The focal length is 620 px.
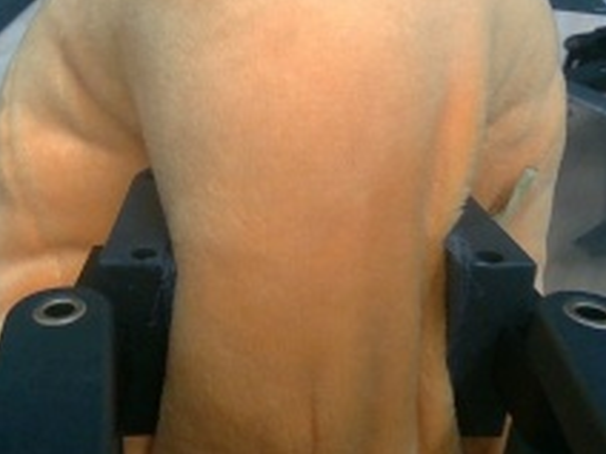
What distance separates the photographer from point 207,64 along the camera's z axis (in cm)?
7.8

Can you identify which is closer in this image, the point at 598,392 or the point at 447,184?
the point at 598,392

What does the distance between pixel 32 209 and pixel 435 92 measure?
0.069m

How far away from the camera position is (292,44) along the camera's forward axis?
0.077 meters

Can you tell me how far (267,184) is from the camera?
0.077 metres

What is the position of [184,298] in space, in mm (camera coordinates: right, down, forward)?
(-15, 9, 79)

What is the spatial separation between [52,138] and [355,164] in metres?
0.055

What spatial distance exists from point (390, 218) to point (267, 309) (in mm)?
19

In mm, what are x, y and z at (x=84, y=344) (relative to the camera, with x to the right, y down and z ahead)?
(-24, 13, 66)

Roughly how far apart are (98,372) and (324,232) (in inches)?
1.24

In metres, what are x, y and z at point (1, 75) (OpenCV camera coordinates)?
(-0.255, -0.128, 0.493)

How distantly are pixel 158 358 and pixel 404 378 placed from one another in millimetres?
32

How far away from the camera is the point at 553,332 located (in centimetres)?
7.5

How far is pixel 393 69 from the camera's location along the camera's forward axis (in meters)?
0.079

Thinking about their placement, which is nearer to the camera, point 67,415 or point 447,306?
point 67,415

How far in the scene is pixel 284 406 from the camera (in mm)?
79

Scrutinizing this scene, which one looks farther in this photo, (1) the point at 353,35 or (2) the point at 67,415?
(1) the point at 353,35

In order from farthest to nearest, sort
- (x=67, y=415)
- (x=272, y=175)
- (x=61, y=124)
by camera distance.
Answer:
(x=61, y=124)
(x=272, y=175)
(x=67, y=415)

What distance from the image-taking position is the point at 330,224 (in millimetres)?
78

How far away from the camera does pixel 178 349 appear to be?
0.079 meters

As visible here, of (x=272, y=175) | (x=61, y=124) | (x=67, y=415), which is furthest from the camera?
(x=61, y=124)

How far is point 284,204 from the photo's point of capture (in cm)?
7.7
